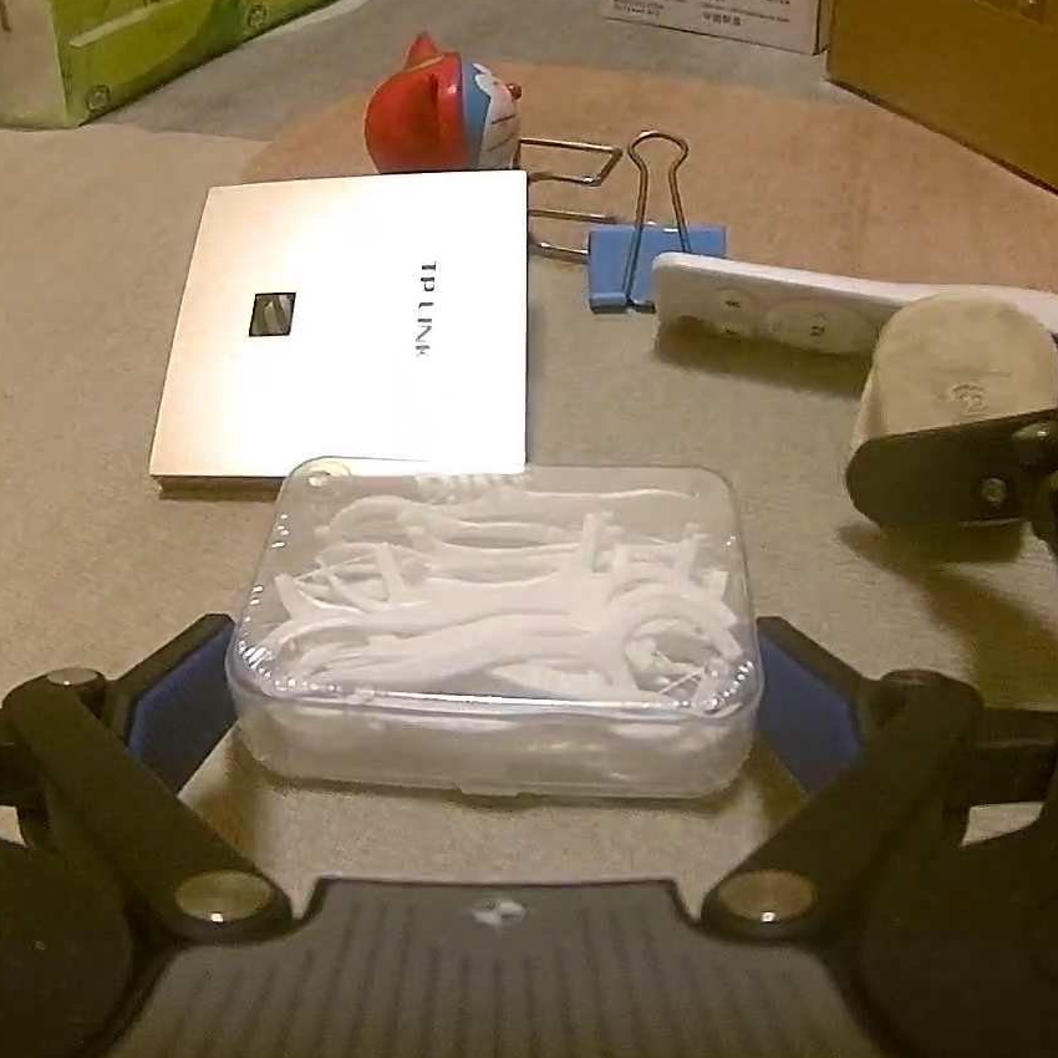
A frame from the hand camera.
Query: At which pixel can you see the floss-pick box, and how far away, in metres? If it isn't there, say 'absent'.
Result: (494,613), 0.14 metres
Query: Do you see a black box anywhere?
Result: No.
